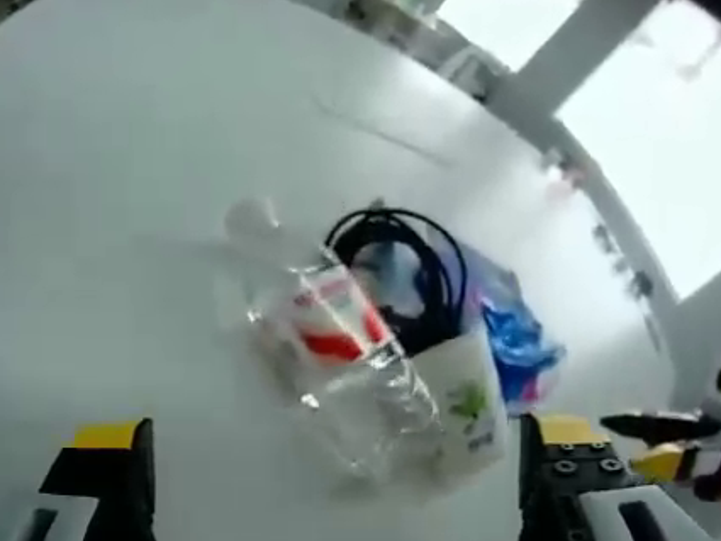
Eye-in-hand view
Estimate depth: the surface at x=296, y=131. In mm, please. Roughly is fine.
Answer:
356 mm
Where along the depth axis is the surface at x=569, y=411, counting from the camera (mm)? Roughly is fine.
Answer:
371 mm
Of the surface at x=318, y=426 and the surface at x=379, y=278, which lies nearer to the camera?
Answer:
the surface at x=318, y=426
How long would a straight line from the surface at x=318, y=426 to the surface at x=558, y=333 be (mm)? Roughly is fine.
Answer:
411 mm
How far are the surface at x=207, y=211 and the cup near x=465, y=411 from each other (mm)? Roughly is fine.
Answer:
213 mm
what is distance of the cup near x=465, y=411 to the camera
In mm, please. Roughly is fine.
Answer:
194 mm
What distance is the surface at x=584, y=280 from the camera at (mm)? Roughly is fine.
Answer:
700 mm
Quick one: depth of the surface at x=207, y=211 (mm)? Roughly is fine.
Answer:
235 mm
